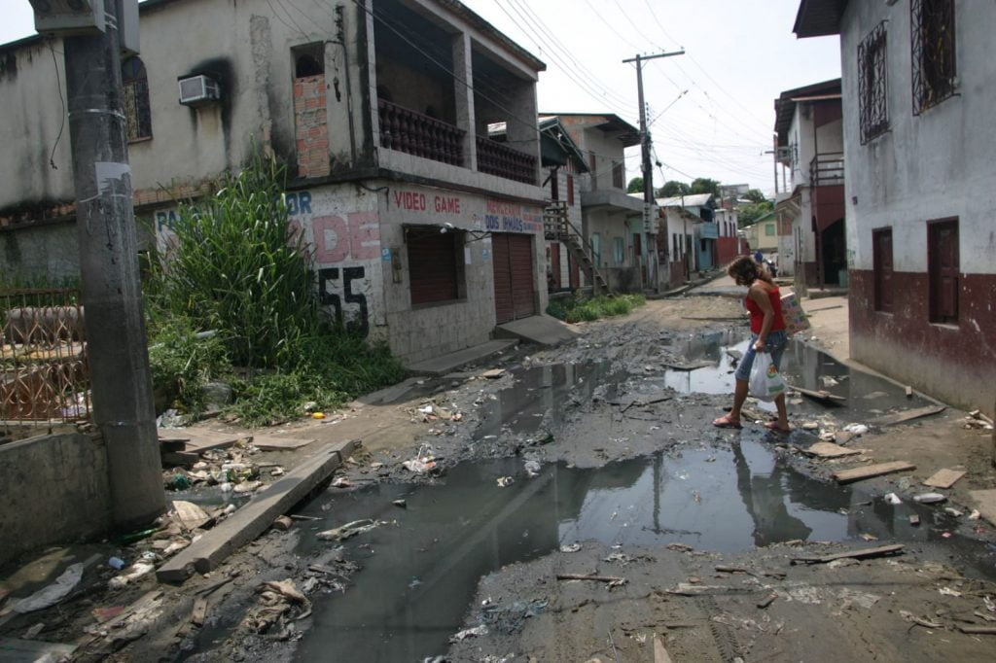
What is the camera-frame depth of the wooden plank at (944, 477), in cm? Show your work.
Opposite edges: (923, 483), (965, 472)
True size across the view ≈ 33.2 cm
Size in the image = √((965 − 923)² + (483 − 472)²) = 43 px
Focal length ≈ 700 px
Distance = focal length × true size ÷ size in the image = 700 × 33.2 ÷ 43 = 540.5 cm
